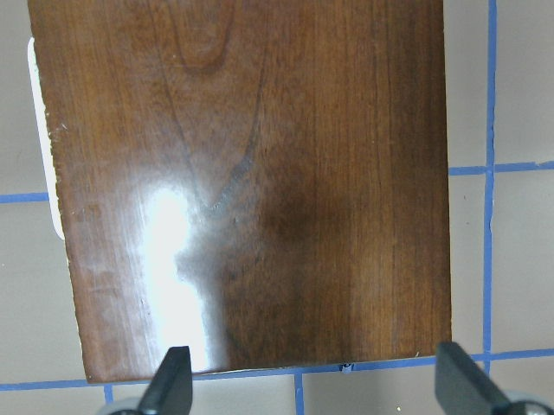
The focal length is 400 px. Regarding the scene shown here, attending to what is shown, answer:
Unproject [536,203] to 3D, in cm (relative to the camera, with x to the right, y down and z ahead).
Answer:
(31.3, -0.7, 48.8)

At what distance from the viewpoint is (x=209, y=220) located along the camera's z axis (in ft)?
0.883

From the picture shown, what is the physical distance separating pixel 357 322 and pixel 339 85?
0.162 m

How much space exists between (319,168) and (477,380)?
0.171m

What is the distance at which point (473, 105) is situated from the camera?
0.470m

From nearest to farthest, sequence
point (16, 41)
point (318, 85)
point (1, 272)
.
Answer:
point (318, 85), point (16, 41), point (1, 272)

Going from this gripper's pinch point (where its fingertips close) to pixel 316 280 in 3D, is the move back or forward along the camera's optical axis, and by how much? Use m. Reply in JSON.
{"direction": "forward", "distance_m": 0.117}

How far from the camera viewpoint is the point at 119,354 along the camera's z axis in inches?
11.08

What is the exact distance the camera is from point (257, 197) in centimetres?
26.8

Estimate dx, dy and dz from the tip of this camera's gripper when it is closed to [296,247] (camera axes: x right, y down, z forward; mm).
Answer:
(-1, -31, 113)

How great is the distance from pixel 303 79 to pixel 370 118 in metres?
0.051

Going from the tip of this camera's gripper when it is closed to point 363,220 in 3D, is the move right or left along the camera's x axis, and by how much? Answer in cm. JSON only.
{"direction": "right", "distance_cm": 4.5}

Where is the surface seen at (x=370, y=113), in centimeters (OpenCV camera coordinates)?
(5.9, -6.2, 26.1)

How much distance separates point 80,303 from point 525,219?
1.609 feet

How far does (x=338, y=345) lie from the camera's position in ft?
0.933

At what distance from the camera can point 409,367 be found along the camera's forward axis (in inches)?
20.20

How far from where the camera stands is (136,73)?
0.255 metres

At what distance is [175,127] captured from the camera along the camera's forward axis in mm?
260

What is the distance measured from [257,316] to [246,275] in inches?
1.20

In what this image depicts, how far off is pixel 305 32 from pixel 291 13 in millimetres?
15

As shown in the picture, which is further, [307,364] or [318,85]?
[307,364]

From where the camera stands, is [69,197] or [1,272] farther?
[1,272]

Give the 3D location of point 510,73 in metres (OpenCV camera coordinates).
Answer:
(0.269, -0.158, 0.466)

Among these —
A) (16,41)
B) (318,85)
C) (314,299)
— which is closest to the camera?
(318,85)

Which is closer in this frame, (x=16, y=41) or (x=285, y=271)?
(x=285, y=271)

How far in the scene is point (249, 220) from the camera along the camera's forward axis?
0.270 m

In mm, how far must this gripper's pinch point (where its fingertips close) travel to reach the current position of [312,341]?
129
